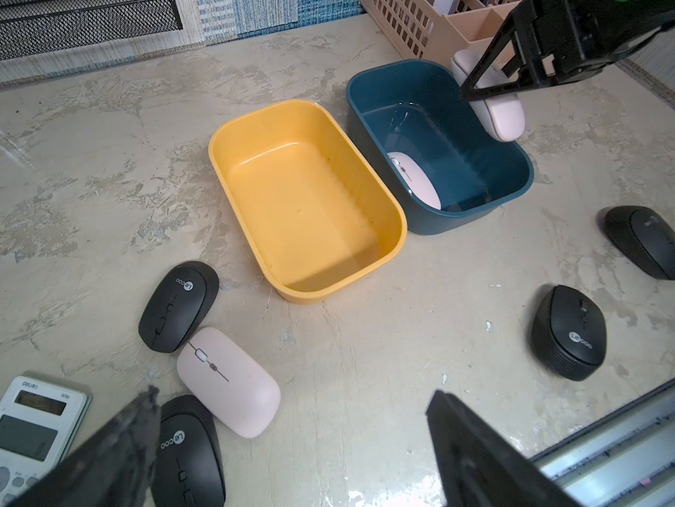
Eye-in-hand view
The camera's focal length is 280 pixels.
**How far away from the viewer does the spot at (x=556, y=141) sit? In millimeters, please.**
479 mm

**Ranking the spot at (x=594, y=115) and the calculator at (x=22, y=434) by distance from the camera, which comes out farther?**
The spot at (x=594, y=115)

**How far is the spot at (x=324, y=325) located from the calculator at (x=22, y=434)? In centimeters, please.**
29.3 cm

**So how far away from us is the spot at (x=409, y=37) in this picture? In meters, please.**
0.511 m

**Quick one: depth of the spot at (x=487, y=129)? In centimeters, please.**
31.6 cm

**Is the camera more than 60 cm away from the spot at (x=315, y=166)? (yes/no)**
No

